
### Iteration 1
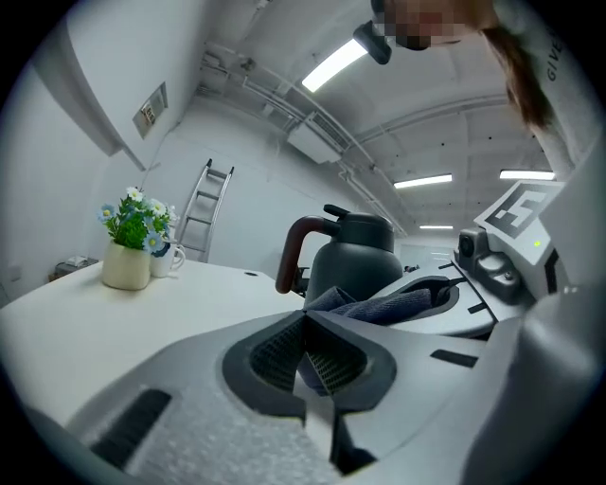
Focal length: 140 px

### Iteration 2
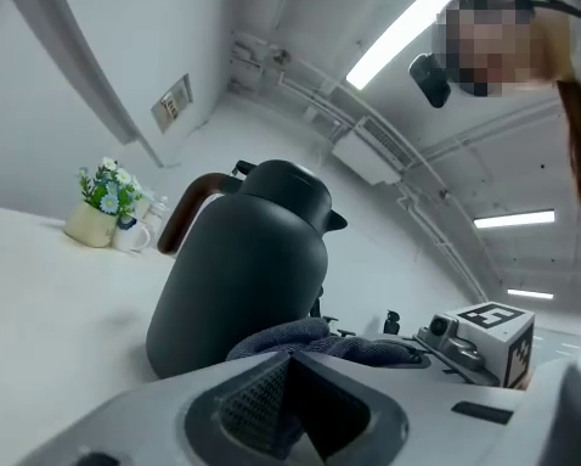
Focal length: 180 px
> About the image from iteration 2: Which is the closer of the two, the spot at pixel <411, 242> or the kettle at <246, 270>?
The kettle at <246, 270>.
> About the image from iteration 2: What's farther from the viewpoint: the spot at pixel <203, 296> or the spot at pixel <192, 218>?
The spot at pixel <192, 218>.
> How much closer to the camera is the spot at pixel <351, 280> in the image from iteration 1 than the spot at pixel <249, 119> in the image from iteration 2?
7.8 feet.
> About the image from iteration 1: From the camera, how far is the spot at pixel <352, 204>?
Approx. 12.7 feet.
